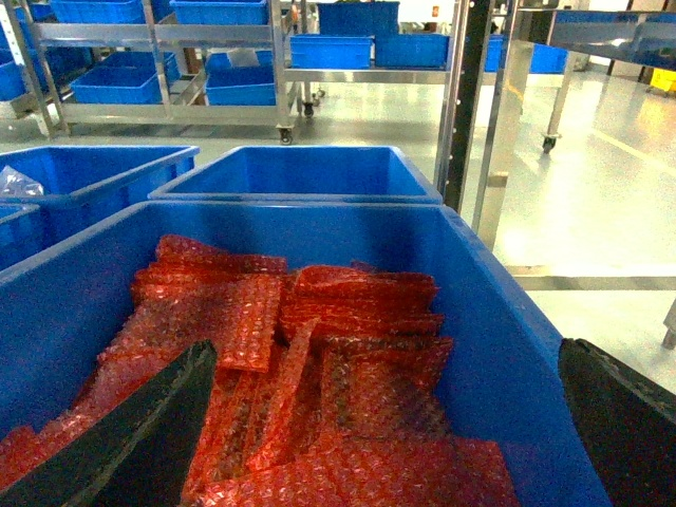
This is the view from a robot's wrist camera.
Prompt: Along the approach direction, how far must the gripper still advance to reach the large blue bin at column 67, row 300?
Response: 7.4 inches

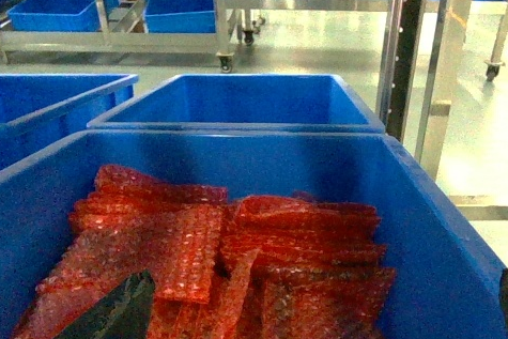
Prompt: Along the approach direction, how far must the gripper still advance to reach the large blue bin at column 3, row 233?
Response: 7.3 inches

